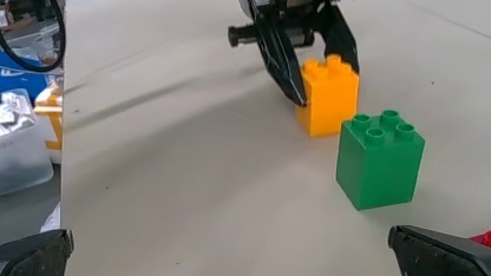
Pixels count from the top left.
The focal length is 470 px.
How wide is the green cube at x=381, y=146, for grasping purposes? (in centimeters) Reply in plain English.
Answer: The green cube at x=381, y=146 is roughly 4.2 centimeters across.
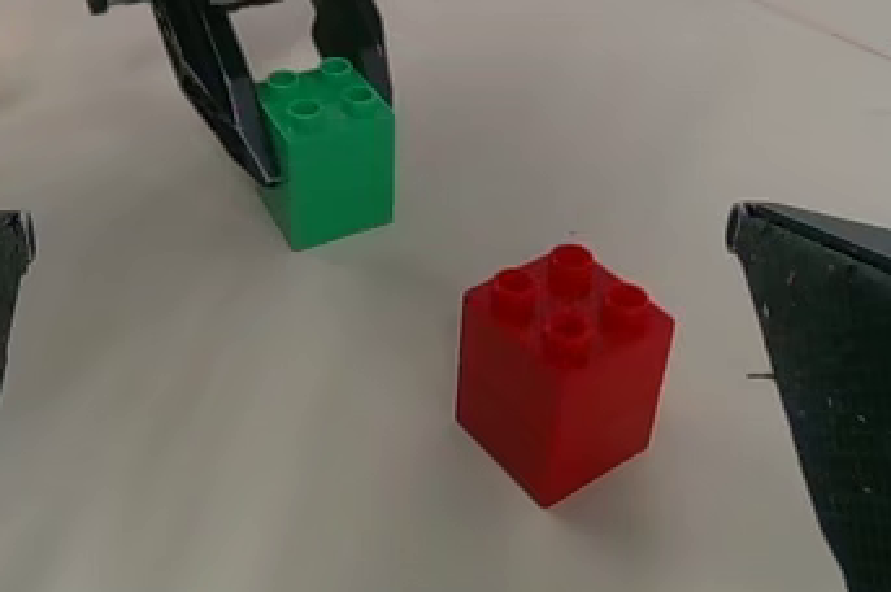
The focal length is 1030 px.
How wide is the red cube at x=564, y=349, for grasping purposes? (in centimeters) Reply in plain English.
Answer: The red cube at x=564, y=349 is roughly 4.9 centimeters across.
